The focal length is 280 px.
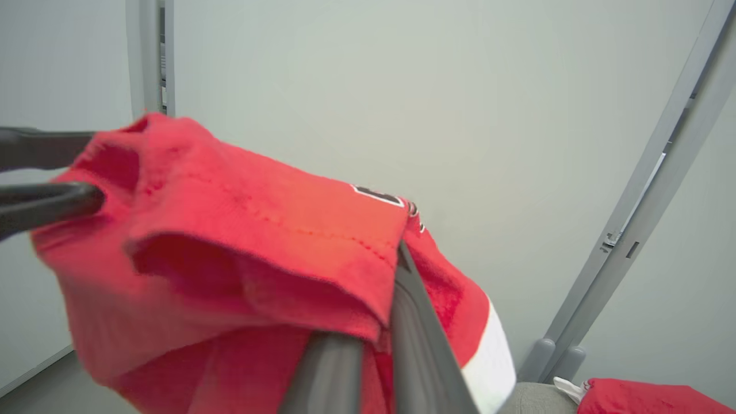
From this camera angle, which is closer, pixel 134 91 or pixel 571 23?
pixel 571 23

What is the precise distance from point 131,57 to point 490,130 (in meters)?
0.689

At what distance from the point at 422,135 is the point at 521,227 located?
27.1cm

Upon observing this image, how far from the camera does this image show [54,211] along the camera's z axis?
0.271 ft

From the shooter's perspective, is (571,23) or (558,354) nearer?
(571,23)

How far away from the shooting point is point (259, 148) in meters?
0.643

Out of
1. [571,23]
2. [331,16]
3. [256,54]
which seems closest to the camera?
[571,23]

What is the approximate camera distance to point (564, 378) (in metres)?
0.620

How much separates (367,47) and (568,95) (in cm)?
36.4

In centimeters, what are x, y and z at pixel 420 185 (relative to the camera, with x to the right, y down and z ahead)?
(11.0, -4.3, 58.5)

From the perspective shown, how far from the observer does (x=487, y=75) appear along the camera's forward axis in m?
0.491

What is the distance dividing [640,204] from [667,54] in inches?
10.07

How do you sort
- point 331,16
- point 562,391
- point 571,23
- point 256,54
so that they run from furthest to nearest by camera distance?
point 256,54 > point 331,16 > point 571,23 > point 562,391

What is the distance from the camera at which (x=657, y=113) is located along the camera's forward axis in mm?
449

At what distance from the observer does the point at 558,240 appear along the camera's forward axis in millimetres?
553

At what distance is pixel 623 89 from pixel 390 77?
394 millimetres

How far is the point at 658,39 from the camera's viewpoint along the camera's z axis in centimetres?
41.6

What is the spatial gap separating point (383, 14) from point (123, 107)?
1.712 feet

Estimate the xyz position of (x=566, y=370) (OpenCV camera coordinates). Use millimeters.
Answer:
(448, 370, 615)

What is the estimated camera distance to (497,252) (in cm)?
58.9

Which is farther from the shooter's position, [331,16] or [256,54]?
[256,54]

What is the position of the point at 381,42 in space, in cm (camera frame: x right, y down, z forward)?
(2.6, -30.1, 51.2)

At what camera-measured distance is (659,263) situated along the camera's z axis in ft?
1.685
